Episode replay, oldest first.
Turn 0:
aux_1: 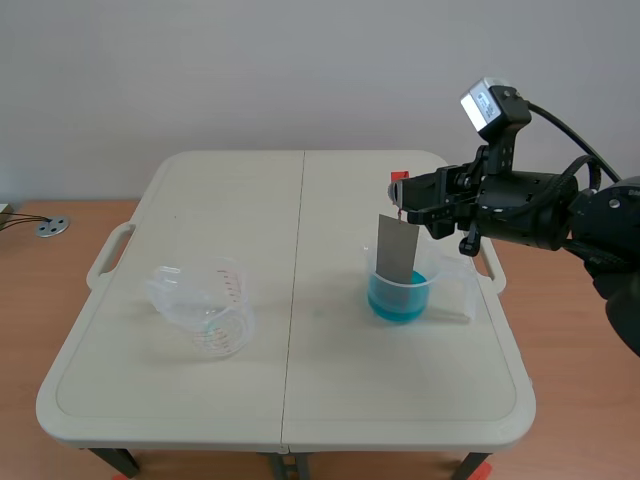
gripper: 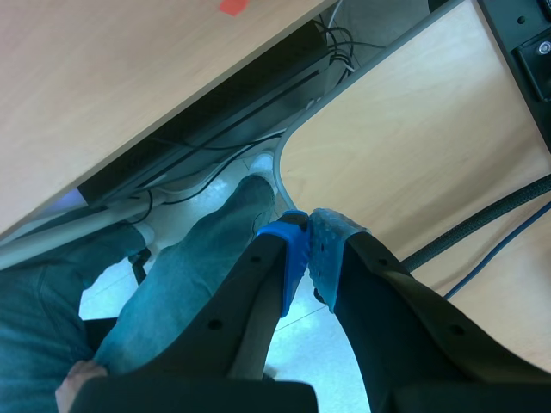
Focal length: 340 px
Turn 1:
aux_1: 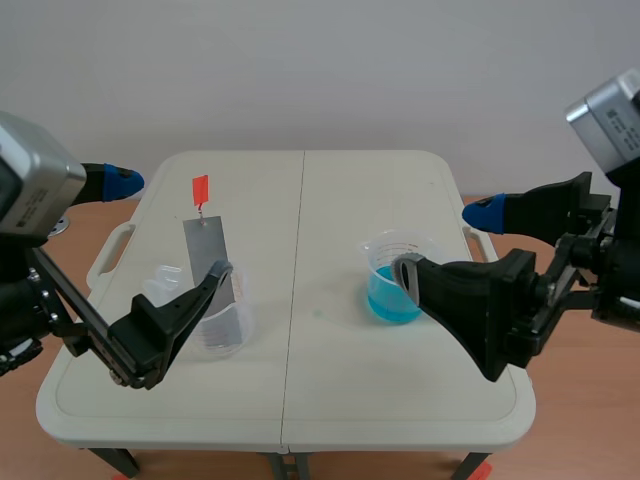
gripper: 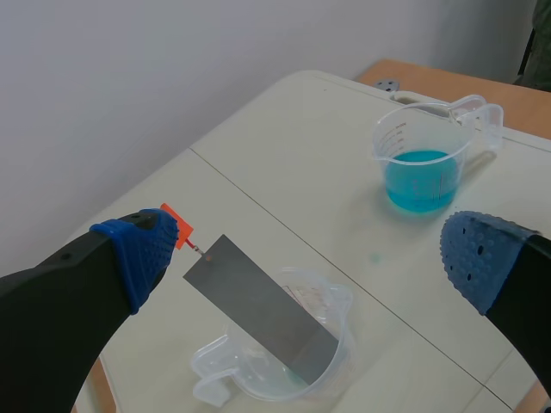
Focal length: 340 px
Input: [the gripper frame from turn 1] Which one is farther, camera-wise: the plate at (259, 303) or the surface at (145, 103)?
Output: The surface at (145, 103)
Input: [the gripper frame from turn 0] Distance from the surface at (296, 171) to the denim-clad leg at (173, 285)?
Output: 41.8 cm
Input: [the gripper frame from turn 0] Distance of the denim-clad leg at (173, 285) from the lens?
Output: 65.5 cm
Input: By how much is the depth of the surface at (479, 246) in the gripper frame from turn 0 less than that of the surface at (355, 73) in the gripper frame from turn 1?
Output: 61.8 cm
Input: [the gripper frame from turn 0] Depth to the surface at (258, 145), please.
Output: 107.0 cm
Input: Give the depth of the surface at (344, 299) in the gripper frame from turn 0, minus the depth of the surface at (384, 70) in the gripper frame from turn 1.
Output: -86.9 cm
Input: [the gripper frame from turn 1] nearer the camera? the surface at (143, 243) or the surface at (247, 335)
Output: The surface at (143, 243)
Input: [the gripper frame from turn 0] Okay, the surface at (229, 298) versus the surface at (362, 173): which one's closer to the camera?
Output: The surface at (229, 298)
